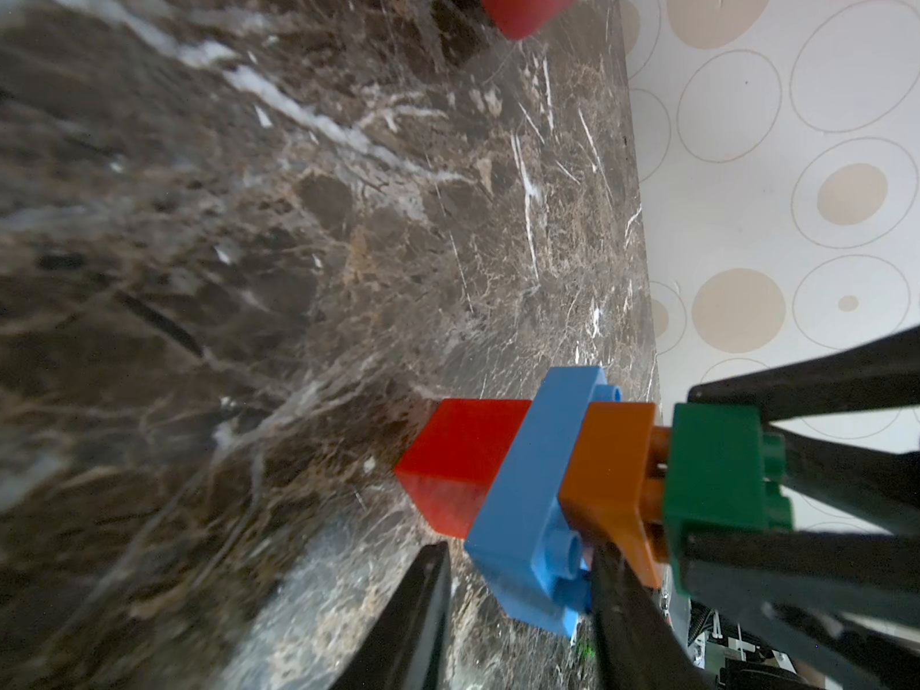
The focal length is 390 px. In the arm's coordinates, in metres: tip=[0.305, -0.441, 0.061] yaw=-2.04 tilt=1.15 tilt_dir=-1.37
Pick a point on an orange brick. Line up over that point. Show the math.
Orange brick: at (613, 471)
Where the gripper would land: (516, 563)
Offset right in the picture ≈ 0.007 m
Offset up in the picture ≈ 0.022 m
Picture right, in the arm's axes = (cos(yaw), sin(yaw)) = (cos(-2.04), sin(-2.04)) = (-0.452, -0.892)
Picture up, in the arm's axes = (-sin(yaw), cos(yaw)) = (0.892, -0.452)
Move = offset right × picture right + offset up × picture up = 0.007 × (-0.452, -0.892) + 0.022 × (0.892, -0.452) = (0.016, -0.016) m
New position = tip + move = (0.305, -0.441) + (0.016, -0.016) = (0.321, -0.457) m
Length of the move = √(0.016² + (-0.016)²) = 0.023 m
Lined up before the move (within 0.02 m)? 0.023 ≥ 0.02, so no
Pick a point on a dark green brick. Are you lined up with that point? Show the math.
Dark green brick: at (716, 471)
Where the gripper would land: (516, 563)
Offset right in the picture ≈ 0.008 m
Offset up in the picture ≈ 0.023 m
Picture right, in the arm's axes = (cos(yaw), sin(yaw)) = (cos(-2.04), sin(-2.04)) = (-0.452, -0.892)
Picture up, in the arm's axes = (-sin(yaw), cos(yaw)) = (0.892, -0.452)
Move = offset right × picture right + offset up × picture up = 0.008 × (-0.452, -0.892) + 0.023 × (0.892, -0.452) = (0.017, -0.018) m
New position = tip + move = (0.305, -0.441) + (0.017, -0.018) = (0.322, -0.459) m
Length of the move = √(0.017² + (-0.018)²) = 0.025 m
Lined up (within 0.02 m)? 0.025 ≥ 0.02, so no
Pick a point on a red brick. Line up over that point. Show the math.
Red brick: at (460, 460)
Where the gripper would land: (516, 563)
Offset right in the picture ≈ 0.007 m (measured parallel to the ground, though from here the point appears left of the landing spot)
Offset up in the picture ≈ 0.021 m
Picture right, in the arm's axes = (cos(yaw), sin(yaw)) = (cos(-2.04), sin(-2.04)) = (-0.452, -0.892)
Picture up, in the arm's axes = (-sin(yaw), cos(yaw)) = (0.892, -0.452)
Move = offset right × picture right + offset up × picture up = 0.007 × (-0.452, -0.892) + 0.021 × (0.892, -0.452) = (0.016, -0.016) m
New position = tip + move = (0.305, -0.441) + (0.016, -0.016) = (0.321, -0.457) m
Length of the move = √(0.016² + (-0.016)²) = 0.023 m
Lined up before the move (within 0.02 m)? 0.023 ≥ 0.02, so no
